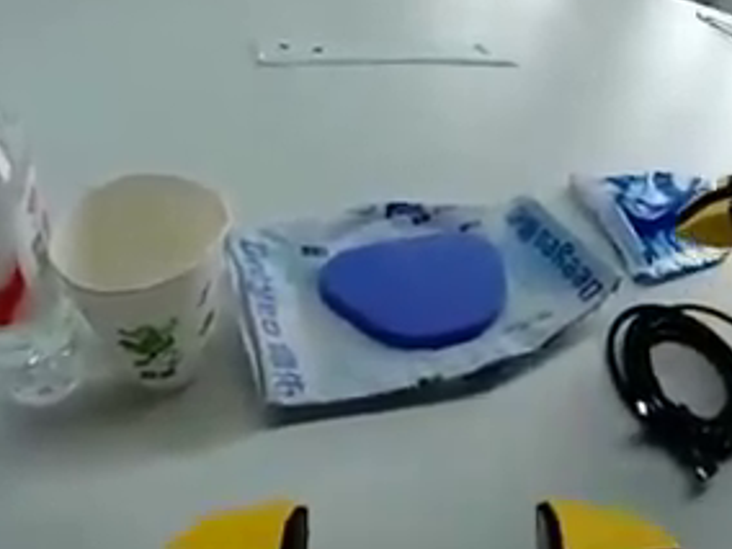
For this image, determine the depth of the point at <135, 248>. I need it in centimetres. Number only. 22.1
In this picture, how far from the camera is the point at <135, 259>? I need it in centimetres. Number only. 22.2
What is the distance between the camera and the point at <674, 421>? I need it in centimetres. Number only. 25.0
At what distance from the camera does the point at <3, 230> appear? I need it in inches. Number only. 6.1
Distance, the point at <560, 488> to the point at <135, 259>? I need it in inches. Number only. 8.6
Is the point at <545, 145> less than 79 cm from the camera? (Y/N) Y
